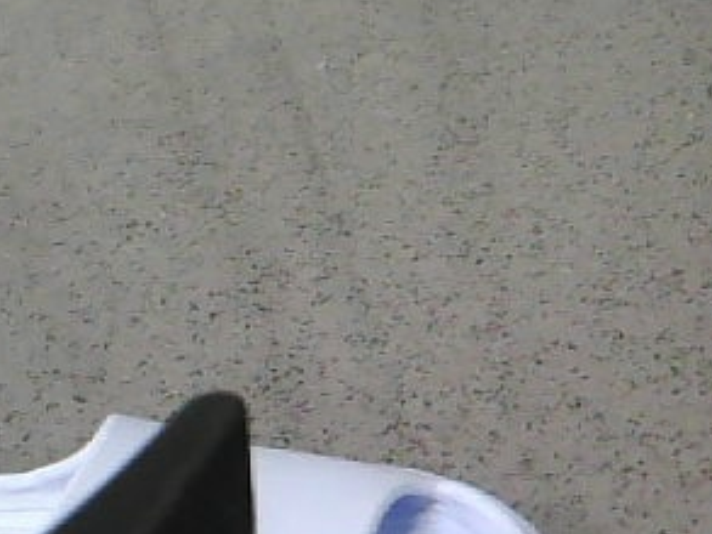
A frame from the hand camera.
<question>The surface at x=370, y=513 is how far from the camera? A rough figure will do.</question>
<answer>roughly 30 centimetres</answer>
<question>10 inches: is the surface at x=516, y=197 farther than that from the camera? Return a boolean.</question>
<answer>true</answer>
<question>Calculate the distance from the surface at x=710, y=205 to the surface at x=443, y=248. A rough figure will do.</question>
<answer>roughly 10 centimetres</answer>
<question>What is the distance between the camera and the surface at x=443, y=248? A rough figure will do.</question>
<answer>roughly 43 centimetres</answer>
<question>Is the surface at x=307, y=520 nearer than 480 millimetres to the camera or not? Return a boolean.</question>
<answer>true</answer>
